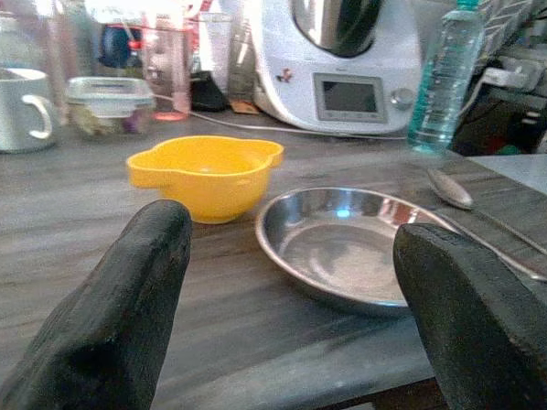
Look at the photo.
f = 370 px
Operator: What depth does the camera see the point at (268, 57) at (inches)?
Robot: approx. 23.1 in
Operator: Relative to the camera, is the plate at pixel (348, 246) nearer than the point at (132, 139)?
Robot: yes
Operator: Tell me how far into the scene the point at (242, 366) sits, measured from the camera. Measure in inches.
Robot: approx. 7.9 in
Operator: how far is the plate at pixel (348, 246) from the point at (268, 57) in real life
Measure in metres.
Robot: approx. 0.393 m
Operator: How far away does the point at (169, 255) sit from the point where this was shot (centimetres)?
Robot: approx. 8.2 cm
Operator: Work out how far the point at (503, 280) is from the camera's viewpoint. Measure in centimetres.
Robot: approx. 6.8 cm
